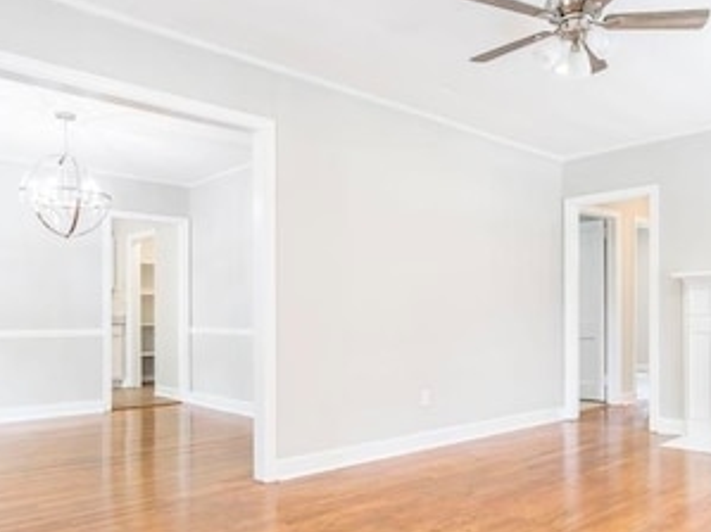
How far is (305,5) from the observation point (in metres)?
3.50

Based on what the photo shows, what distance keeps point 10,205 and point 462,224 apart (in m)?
4.75

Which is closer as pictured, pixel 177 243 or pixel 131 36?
pixel 131 36

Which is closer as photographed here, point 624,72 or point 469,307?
point 624,72

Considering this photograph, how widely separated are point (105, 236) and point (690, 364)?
626 cm

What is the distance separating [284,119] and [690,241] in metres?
3.57

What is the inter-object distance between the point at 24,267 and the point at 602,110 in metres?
5.98

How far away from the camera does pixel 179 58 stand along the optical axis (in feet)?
13.0

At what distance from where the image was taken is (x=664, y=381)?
210 inches

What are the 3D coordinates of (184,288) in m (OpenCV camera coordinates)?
(-2.05, 0.32, 8.32)

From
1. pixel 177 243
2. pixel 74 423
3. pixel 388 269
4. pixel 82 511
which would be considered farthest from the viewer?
pixel 177 243

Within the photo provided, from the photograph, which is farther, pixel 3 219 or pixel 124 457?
pixel 3 219

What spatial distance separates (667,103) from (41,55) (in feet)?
13.3

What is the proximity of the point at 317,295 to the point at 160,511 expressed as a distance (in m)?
1.67

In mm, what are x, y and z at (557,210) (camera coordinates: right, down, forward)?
(2074, -553, 6351)

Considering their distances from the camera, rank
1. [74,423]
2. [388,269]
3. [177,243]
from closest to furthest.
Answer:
[388,269] < [74,423] < [177,243]

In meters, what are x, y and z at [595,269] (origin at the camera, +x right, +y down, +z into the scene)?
(2.90, 0.05, 7.40)

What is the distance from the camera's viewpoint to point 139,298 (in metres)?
9.66

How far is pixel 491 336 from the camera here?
563cm

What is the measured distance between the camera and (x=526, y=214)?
6.06 metres

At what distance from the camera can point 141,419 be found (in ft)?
22.8

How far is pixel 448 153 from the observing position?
5429 mm

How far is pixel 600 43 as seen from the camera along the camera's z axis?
311 centimetres
